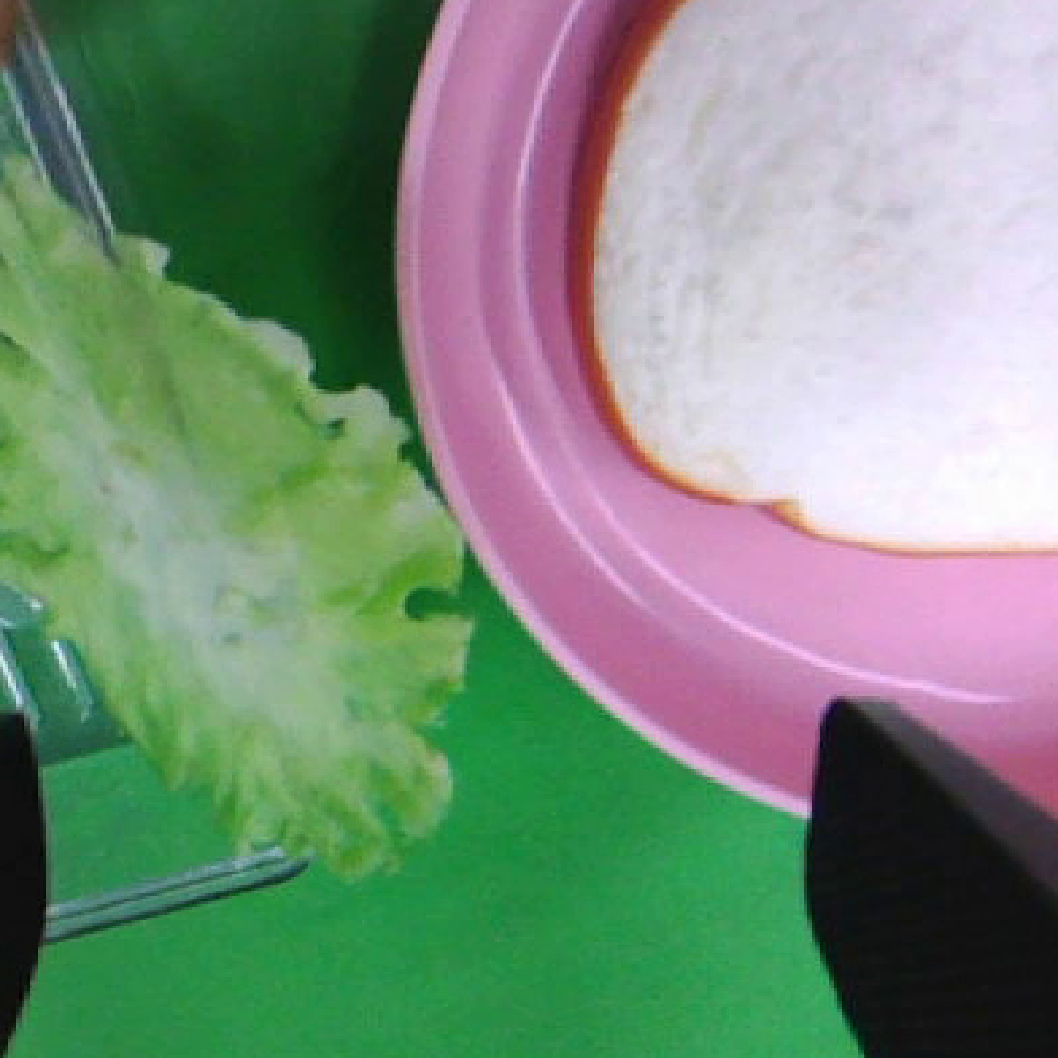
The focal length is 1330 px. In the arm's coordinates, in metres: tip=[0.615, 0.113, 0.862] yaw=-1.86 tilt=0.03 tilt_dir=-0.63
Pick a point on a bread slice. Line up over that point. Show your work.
Bread slice: pixel (932, 273)
Where the gripper would land: (409, 560)
Gap right in the image ≈ 0.083 m
Gap up in the image ≈ 0.030 m
Image right, in the arm's axes = (cos(yaw), sin(yaw)) = (cos(-1.86), sin(-1.86)) = (-0.285, -0.958)
Image up, in the arm's axes = (-sin(yaw), cos(yaw)) = (0.958, -0.285)
Move = gap right × image right + gap up × image up = 0.083 × (-0.285, -0.958) + 0.030 × (0.958, -0.285) = (0.005, -0.088) m
Target = tip + move = (0.615, 0.113) + (0.005, -0.088) = (0.620, 0.025) m
Length of the move = √(0.005² + (-0.088)²) = 0.088 m
Lined up before moving (within 0.02 m)? 0.088 ≥ 0.02, so no
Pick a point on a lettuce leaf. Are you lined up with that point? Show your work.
Lettuce leaf: pixel (225, 530)
Where the gripper would land: (409, 560)
Gap right in the image ≈ -0.025 m
Gap up in the image ≈ -0.001 m
Image right, in the arm's axes = (cos(yaw), sin(yaw)) = (cos(-1.86), sin(-1.86)) = (-0.285, -0.958)
Image up, in the arm's axes = (-sin(yaw), cos(yaw)) = (0.958, -0.285)
Move = gap right × image right + gap up × image up = -0.025 × (-0.285, -0.958) + (-0.001) × (0.958, -0.285) = (0.006, 0.024) m
Target = tip + move = (0.615, 0.113) + (0.006, 0.024) = (0.621, 0.137) m
Length of the move = √(0.006² + 0.024²) = 0.025 m
Lined up (within 0.02 m)? 0.025 ≥ 0.02, so no
